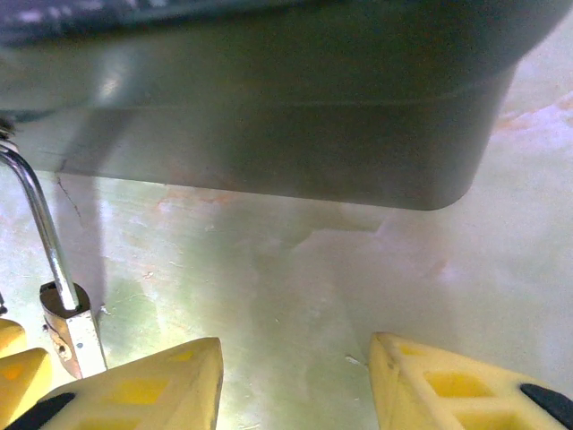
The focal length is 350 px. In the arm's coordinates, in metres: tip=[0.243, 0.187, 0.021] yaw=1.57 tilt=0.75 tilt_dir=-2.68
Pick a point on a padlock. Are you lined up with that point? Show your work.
Padlock: pixel (73, 333)
Spot straight below the gripper: (310, 346)
Offset right in the image ≈ -0.072 m
Offset up in the image ≈ 0.005 m
Image right, in the arm's axes = (cos(yaw), sin(yaw)) = (cos(1.57), sin(1.57)) = (0.001, 1.000)
Image up, in the arm's axes = (-sin(yaw), cos(yaw)) = (-1.000, 0.001)
Move = offset right * image right + offset up * image up = -0.072 * (0.001, 1.000) + 0.005 * (-1.000, 0.001) = (-0.005, -0.072) m
New position = tip + move = (0.243, 0.187) + (-0.005, -0.072) = (0.238, 0.115) m
Distance to move = sqrt((-0.005)^2 + (-0.072)^2) = 0.072 m
Lined up (within 0.02 m)? 0.072 >= 0.02, so no
